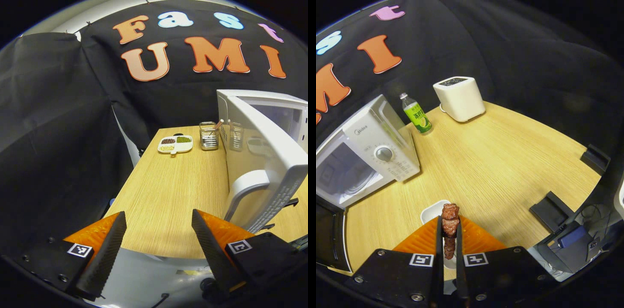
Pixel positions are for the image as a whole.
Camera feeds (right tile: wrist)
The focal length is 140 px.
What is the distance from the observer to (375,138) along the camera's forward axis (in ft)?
0.82

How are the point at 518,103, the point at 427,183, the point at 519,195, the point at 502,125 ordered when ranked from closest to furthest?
the point at 519,195 → the point at 427,183 → the point at 502,125 → the point at 518,103

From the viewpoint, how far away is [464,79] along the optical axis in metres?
0.40

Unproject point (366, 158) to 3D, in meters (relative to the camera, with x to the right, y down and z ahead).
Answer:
(-0.251, 0.010, 0.263)

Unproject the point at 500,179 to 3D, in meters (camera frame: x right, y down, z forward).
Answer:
(0.071, 0.064, 0.299)

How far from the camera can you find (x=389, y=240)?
243mm

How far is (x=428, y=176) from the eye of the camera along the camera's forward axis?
1.215 feet

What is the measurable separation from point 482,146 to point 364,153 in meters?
0.32

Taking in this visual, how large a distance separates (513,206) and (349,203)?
577 mm

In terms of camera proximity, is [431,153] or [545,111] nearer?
[431,153]

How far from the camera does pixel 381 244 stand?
0.764ft

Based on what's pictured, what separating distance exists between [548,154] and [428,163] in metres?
0.34

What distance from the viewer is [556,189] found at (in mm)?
238

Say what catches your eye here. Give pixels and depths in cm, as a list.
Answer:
- small white dish [434,211]: 24.9 cm
- microwave [382,141]: 26.2 cm
- white toaster [459,98]: 40.6 cm
- green-labelled bottle [417,115]: 45.2 cm

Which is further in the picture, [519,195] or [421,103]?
[421,103]

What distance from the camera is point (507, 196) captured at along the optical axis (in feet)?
0.87

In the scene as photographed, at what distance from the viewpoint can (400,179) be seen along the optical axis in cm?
35.5

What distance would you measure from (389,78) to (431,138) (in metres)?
0.46
